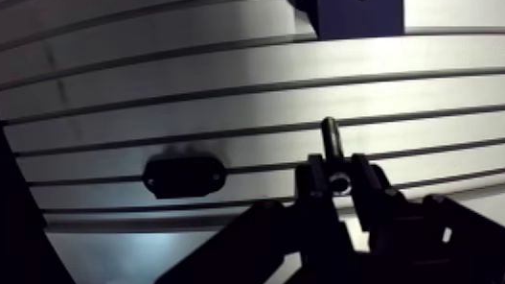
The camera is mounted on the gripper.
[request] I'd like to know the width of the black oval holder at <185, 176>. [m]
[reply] roughly 0.047 m
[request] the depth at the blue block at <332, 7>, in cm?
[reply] Looks like 28.2 cm.
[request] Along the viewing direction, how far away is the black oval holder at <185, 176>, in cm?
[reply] Maybe 42.5 cm.
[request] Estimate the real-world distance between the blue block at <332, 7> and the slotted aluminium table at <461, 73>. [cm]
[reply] approx 20.2 cm
